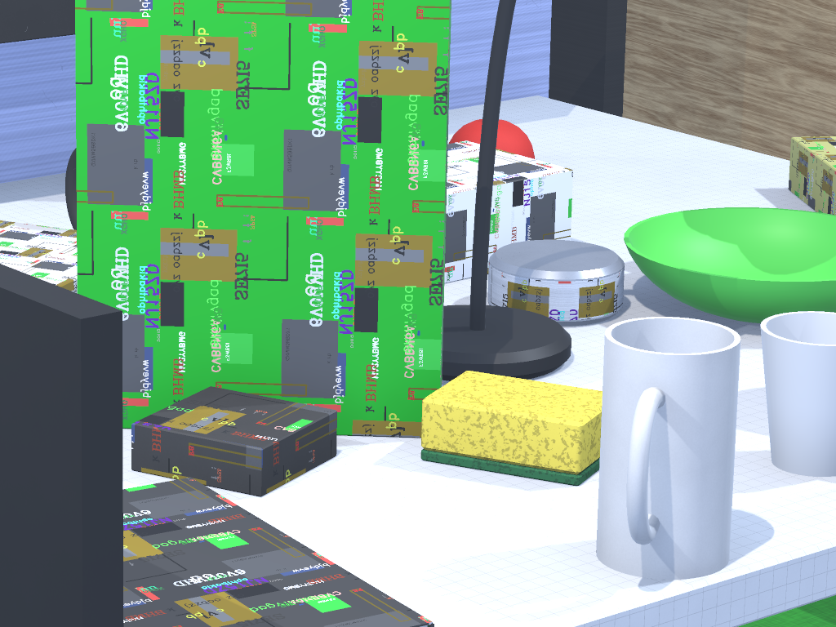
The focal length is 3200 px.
| the mug near (667, 446)–the sponge near (513, 427) distance | 0.17m |
| the bowl near (740, 255) observed depth | 2.09m |
| range the surface at (256, 611) to the surface at (69, 166) | 0.65m |
| camera depth of the can near (558, 280) | 1.97m |
| the surface at (256, 611)-the sponge near (513, 427) closer to camera | the surface at (256, 611) |
| camera range to the mug near (667, 446) | 1.54m |
| camera depth of the surface at (299, 95) | 1.71m |
| 3D dist the can near (558, 280) to the surface at (357, 185) | 0.28m |
